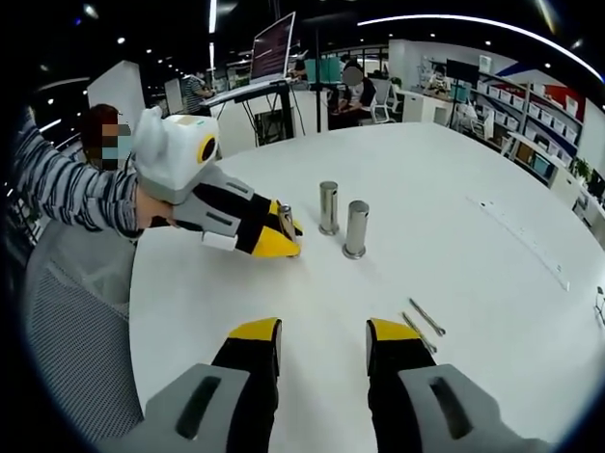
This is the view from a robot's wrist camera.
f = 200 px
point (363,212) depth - 17.8 centimeters.
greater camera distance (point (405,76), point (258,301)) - Point (405,76).
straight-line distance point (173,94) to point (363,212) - 522.4 centimeters.
